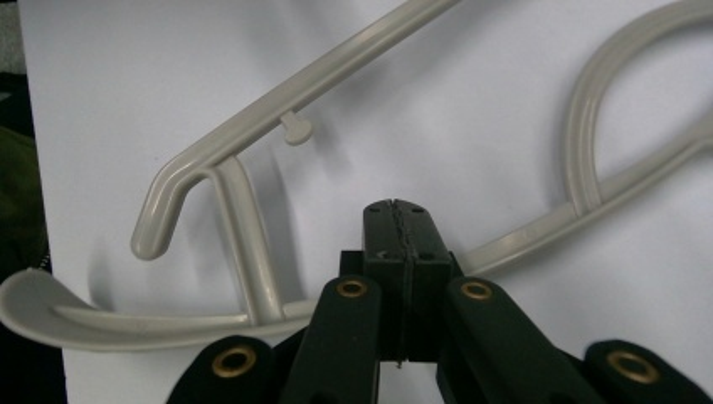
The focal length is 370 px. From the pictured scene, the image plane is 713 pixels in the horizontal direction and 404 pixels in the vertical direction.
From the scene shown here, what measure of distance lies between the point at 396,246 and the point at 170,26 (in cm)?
16.0

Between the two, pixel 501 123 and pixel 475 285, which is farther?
pixel 501 123

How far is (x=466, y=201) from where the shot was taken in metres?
0.136

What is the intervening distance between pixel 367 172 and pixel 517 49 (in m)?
0.080

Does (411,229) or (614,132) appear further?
(614,132)

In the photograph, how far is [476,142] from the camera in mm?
141

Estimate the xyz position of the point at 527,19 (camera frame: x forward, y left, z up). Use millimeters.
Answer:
(154, -73, 77)

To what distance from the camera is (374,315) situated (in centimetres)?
6.2

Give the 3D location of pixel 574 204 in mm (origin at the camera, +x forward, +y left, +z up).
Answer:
(127, -76, -1)

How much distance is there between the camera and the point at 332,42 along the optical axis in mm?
157

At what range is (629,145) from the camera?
0.134m

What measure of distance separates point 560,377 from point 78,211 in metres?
0.176

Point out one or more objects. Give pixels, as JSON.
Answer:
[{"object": "hanger", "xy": [337, 79]}]

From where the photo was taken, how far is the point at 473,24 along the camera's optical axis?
0.510 feet

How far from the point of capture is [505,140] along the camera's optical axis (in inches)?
5.53

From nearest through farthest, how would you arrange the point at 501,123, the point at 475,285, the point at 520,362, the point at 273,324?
the point at 520,362 → the point at 475,285 → the point at 273,324 → the point at 501,123

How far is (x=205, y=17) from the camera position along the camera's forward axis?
166mm

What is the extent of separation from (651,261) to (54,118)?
244mm
